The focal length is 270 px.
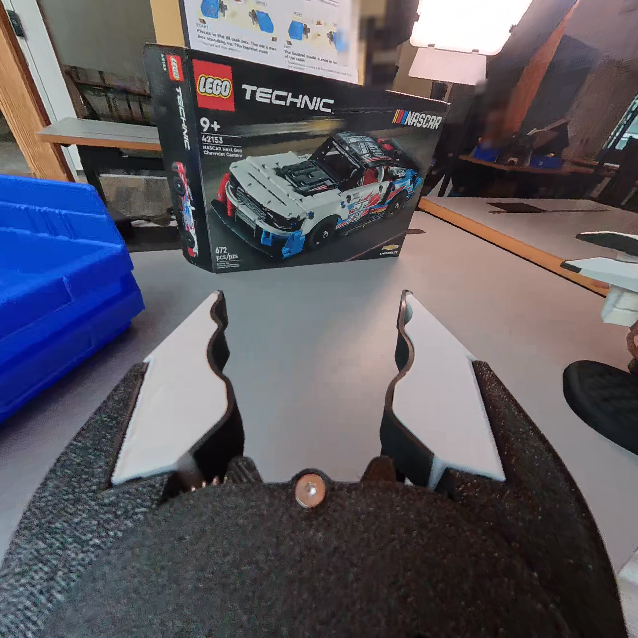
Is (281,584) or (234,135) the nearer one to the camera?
(281,584)

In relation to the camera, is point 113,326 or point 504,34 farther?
point 504,34

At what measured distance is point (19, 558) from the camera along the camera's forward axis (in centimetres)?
4.6

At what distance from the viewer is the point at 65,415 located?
22.5 cm

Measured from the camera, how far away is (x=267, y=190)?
38.3 cm

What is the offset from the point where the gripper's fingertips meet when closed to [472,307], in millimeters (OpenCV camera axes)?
(259, -4, 300)

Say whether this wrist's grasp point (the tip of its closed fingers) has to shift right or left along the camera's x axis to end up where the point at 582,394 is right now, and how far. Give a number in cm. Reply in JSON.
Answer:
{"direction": "right", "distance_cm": 29.6}

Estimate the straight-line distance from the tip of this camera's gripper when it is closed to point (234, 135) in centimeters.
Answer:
29.3

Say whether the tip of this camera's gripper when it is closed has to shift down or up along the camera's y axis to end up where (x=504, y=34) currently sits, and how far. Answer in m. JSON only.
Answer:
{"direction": "up", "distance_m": 0.598}

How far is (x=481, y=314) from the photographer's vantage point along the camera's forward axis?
43.9 centimetres

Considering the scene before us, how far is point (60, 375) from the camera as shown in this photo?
0.791 ft

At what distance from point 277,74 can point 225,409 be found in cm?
39.4

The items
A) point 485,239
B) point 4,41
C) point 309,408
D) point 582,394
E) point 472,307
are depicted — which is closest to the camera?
point 309,408

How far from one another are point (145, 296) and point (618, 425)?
0.567m

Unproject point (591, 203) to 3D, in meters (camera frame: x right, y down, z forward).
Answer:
(1.345, -0.569, 1.322)

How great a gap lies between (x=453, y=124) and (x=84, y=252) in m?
2.732

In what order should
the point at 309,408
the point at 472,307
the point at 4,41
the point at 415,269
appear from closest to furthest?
the point at 309,408 → the point at 472,307 → the point at 415,269 → the point at 4,41

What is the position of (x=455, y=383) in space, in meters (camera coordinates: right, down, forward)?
(0.041, 0.019, 0.080)

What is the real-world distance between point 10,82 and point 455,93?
2.454 meters

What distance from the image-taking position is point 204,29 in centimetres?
39.4

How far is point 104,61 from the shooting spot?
8.350ft

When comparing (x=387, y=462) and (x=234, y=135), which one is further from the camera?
(x=234, y=135)

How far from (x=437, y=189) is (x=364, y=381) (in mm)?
2800

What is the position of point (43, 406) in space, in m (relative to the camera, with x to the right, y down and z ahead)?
(-0.236, 0.075, 0.229)

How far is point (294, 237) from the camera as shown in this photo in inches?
17.60

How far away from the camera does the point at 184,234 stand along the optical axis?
0.416 meters

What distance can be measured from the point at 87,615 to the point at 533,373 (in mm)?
436
